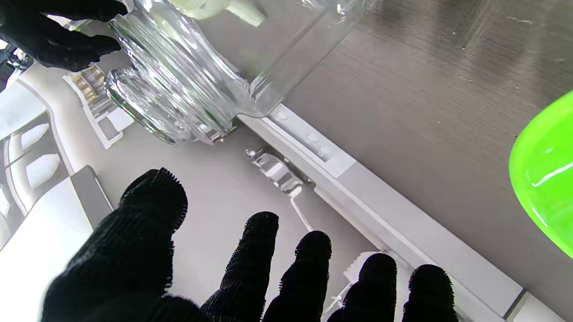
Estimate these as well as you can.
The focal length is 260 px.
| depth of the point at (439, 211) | 39.0 cm |
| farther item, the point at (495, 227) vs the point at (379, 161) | the point at (379, 161) |
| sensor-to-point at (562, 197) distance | 13.3 cm |
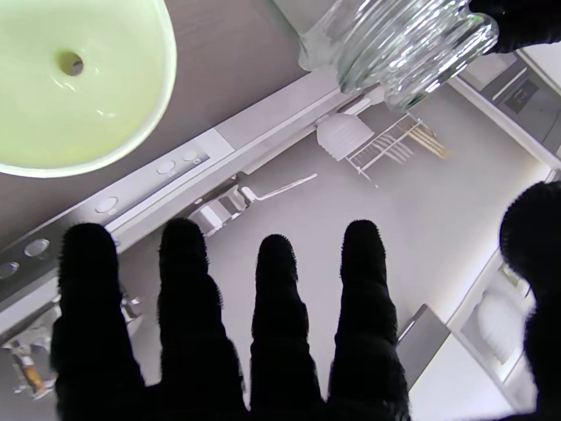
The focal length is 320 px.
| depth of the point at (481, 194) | 62.7 cm |
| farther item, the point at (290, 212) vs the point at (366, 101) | the point at (366, 101) |
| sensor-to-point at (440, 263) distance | 54.2 cm |
